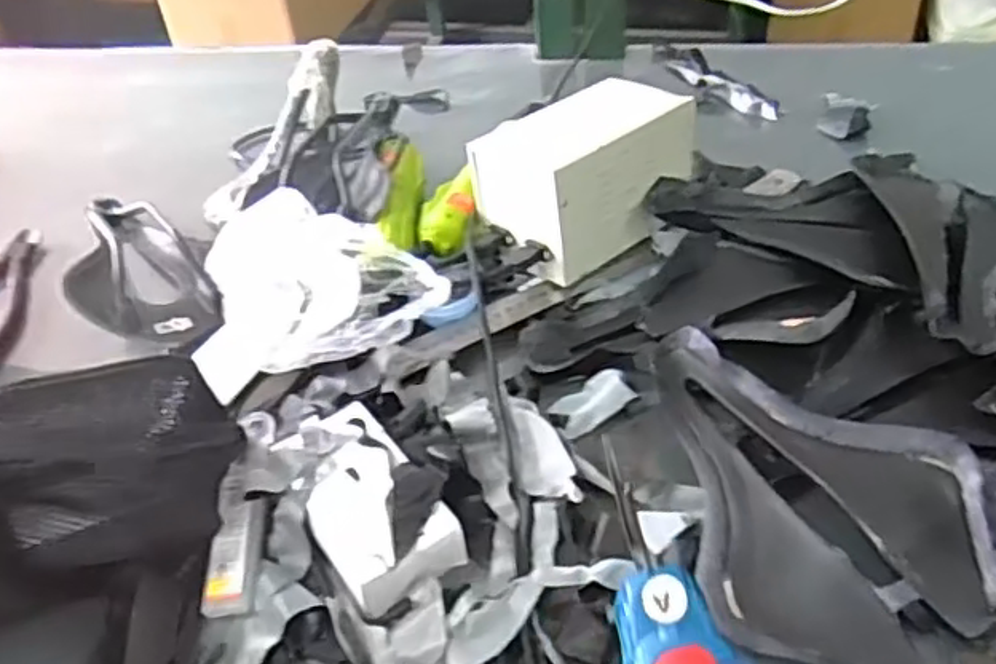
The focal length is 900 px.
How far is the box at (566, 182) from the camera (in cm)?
67.9
